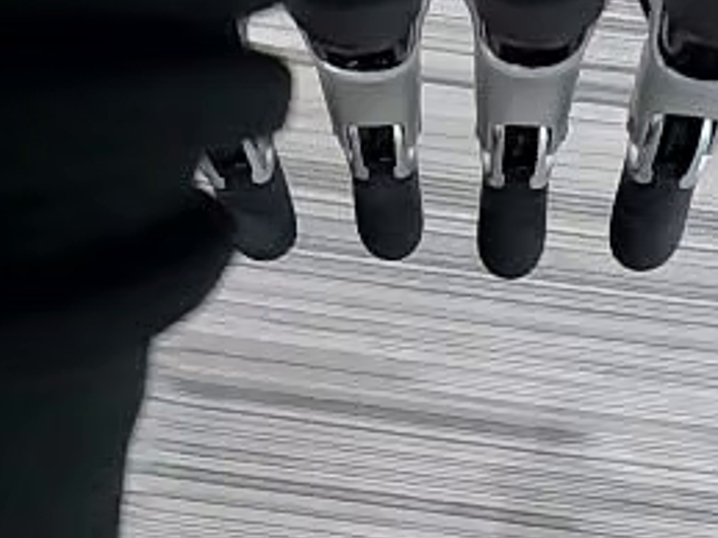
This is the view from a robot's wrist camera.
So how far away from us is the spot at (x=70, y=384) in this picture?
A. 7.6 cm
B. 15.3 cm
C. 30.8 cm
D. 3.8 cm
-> A. 7.6 cm
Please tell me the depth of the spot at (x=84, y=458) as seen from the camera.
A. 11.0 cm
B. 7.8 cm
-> B. 7.8 cm
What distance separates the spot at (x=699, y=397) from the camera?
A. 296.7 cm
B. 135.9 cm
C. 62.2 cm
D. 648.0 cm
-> C. 62.2 cm
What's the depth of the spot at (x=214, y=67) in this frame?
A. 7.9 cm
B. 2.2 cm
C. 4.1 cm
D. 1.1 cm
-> A. 7.9 cm
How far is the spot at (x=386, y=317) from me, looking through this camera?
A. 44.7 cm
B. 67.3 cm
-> B. 67.3 cm
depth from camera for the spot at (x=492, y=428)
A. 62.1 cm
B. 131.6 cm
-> A. 62.1 cm
